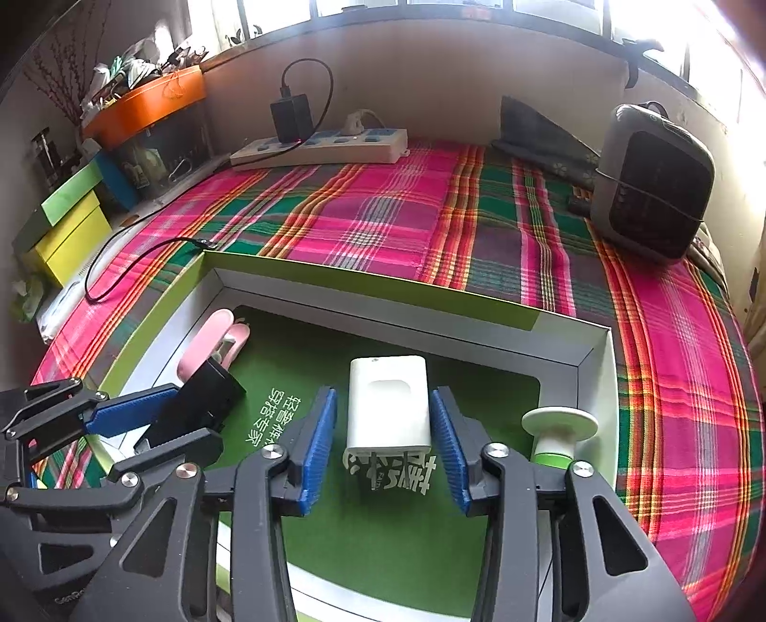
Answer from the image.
Would pushing the pink clip to the left, as seen from the camera, move it toward the white charger block at <389, 422>?
No
If I drag the white charger block at <389, 422> straight away from the pink clip, which way does it move in the image, right or left?
Right
